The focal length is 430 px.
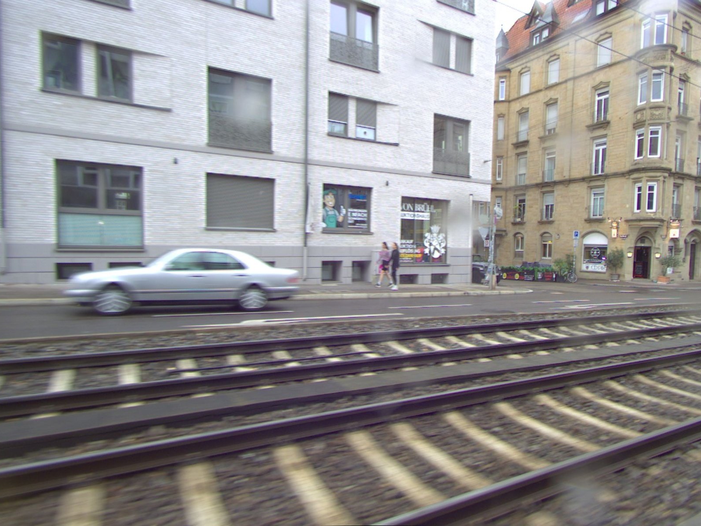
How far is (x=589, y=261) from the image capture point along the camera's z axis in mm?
31475

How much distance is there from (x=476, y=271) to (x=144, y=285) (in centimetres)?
2010

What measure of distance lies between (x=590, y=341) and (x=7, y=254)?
1471cm

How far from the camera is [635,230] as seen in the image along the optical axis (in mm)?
28397

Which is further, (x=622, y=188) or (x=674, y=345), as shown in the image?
(x=622, y=188)

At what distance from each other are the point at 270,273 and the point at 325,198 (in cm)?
713

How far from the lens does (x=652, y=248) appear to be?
2840 centimetres

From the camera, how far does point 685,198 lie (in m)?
29.5

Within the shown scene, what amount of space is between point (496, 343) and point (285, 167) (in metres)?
11.4

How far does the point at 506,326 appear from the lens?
8800mm

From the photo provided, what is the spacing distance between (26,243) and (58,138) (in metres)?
3.01

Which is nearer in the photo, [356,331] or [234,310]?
[356,331]

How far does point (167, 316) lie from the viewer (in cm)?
925

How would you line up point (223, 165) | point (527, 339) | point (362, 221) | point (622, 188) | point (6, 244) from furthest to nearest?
point (622, 188) > point (362, 221) > point (223, 165) > point (6, 244) > point (527, 339)

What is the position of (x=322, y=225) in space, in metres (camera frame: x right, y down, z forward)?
(-1.09, -1.39, 16.95)

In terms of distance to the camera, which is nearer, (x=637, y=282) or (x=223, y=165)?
(x=223, y=165)

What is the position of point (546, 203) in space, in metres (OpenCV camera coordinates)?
(16.23, -4.76, 34.82)

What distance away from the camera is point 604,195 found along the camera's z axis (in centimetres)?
3006

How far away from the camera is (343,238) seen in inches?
675

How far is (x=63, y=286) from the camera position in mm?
12259

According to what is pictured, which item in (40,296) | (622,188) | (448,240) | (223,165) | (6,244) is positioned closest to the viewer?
(40,296)

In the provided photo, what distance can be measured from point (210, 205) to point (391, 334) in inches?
383

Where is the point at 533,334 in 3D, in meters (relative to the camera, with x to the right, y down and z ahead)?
(3.65, 1.36, 8.40)
